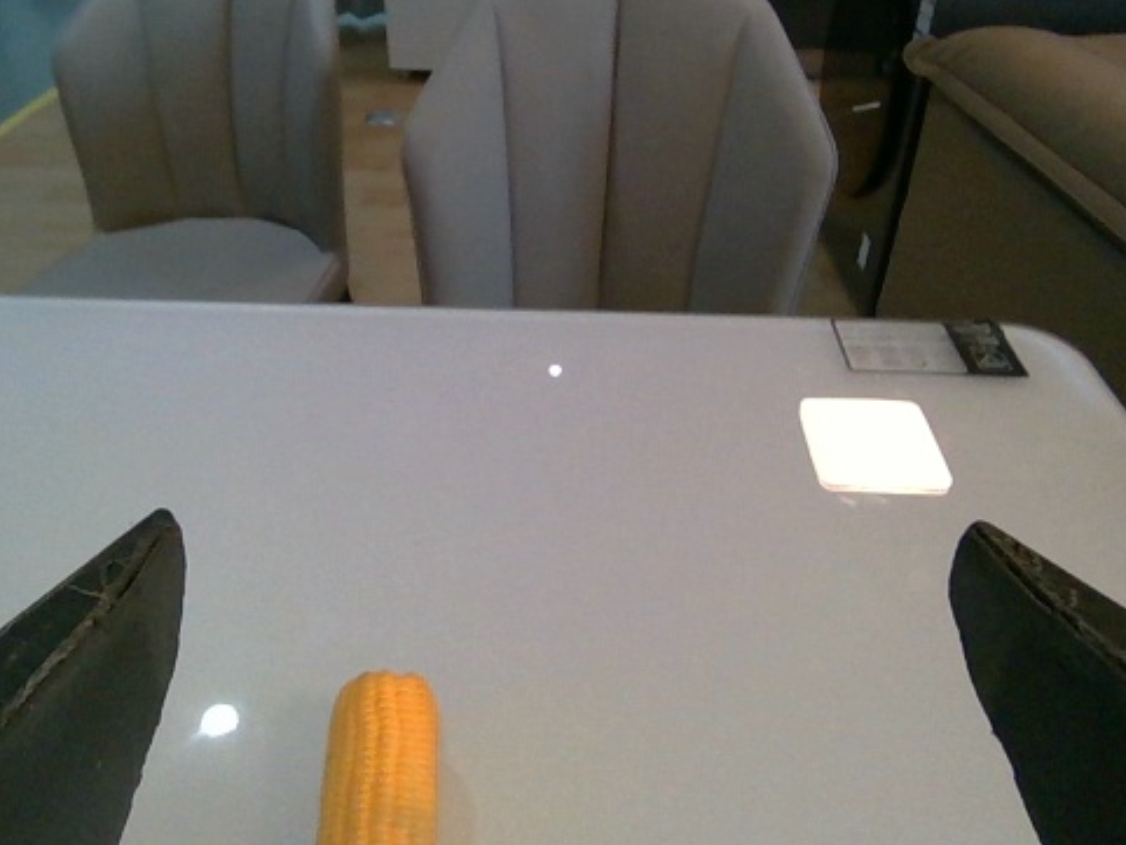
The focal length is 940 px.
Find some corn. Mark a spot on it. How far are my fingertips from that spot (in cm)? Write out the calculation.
Where the fingertips would meet: pixel (563, 550), depth ~ 10.0 cm
Corn: pixel (378, 827), depth ~ 36.8 cm
Ahead = object depth - fingertip depth = 36.8 - 10.0 = 26.8 cm
Right of the fingertips ~ -5.2 cm
Down from the fingertips ~ 17.1 cm
Straight-line distance = sqrt(ahead**2 + right**2 + down**2) = sqrt(26.8**2 + (-5.2)**2 + 17.1**2) = 32.2 cm
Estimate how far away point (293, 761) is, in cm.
44.7
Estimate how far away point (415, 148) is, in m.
1.035
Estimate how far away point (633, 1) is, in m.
1.007
